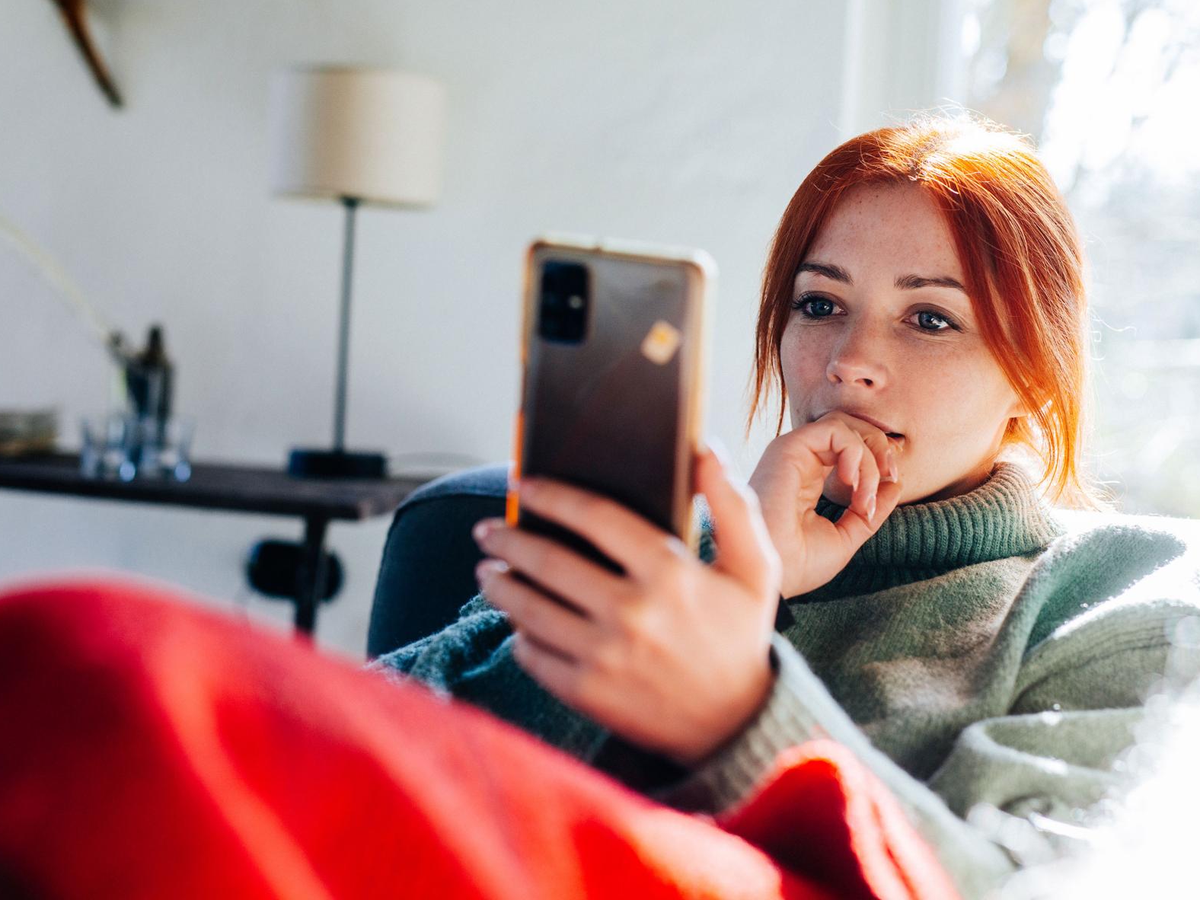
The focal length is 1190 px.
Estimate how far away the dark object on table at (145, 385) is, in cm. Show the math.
Edge pixels: (148, 328), (164, 427)
Actual size ≈ 19.3 cm
Apparent size = √((164 - 148)² + (427 - 328)²) = 100 px
Distance = focal length · actual size / apparent size = 1190 · 19.3 / 100 = 229.7 cm
